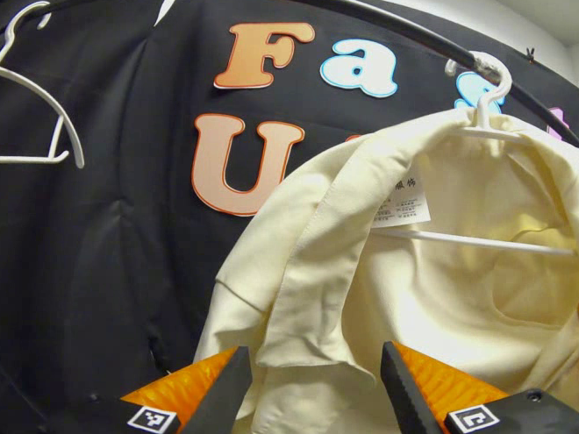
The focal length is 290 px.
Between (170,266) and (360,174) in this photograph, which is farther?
(170,266)

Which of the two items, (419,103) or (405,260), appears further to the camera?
(419,103)

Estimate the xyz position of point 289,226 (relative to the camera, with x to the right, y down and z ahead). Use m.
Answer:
(0.000, 0.008, 0.212)

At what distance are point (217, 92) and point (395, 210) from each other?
2.405 ft

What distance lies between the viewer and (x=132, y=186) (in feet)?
2.57

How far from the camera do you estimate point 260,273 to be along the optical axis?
204 mm

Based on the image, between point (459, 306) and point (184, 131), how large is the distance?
0.82 meters

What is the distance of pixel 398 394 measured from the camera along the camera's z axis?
0.09 m

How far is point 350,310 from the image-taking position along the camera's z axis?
0.23m

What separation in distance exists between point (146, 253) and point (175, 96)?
587mm

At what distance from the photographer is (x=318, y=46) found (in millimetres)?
694

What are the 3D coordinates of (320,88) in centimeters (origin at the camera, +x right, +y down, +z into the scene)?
(7.8, -39.9, 69.3)

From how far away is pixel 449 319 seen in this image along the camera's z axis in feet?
0.66

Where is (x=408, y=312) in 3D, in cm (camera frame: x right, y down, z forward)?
(9.7, 9.0, 20.5)

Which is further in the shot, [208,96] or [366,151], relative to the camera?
[208,96]

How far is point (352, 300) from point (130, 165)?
32.28 inches

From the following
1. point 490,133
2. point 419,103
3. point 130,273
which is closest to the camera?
point 490,133

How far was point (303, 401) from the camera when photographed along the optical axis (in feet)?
0.76

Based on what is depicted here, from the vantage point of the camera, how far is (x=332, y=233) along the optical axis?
0.18 metres

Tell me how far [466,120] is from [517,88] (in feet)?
0.30

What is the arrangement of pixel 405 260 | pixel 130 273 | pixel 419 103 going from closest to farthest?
pixel 405 260 < pixel 419 103 < pixel 130 273

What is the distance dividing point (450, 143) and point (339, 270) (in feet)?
0.46

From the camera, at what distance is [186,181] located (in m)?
0.78
